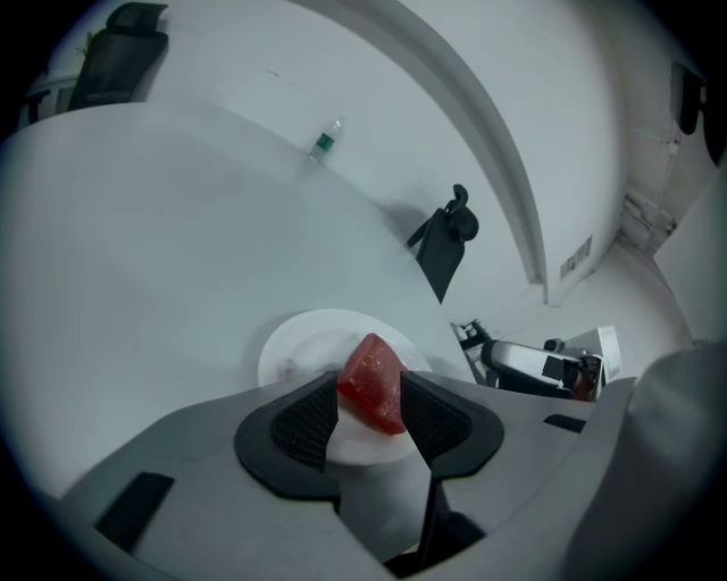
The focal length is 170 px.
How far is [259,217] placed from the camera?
6.70 inches

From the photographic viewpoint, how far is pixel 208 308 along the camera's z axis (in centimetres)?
8.5

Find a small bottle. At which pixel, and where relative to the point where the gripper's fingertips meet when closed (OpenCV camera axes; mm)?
[323,141], offset (-187, -656, 444)

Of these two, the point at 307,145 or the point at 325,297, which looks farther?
the point at 307,145

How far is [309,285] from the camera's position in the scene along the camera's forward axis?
16.1cm

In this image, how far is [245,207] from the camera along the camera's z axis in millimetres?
164

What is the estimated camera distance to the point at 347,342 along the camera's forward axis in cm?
13.4

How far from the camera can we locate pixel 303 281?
15.8cm

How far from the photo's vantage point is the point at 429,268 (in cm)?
67.6

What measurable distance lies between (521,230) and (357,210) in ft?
4.36

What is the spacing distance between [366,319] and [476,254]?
1290 mm

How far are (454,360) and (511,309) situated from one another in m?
2.23

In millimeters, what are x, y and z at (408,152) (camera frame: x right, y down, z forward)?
(189, -636, 657)

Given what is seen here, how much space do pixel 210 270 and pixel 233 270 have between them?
0.02 m

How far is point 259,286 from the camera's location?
0.398 feet

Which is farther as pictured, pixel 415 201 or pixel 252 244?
pixel 415 201

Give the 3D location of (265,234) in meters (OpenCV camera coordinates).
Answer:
(-0.107, -0.059, 0.160)

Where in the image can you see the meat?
(369, 367)

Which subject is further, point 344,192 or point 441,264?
point 441,264
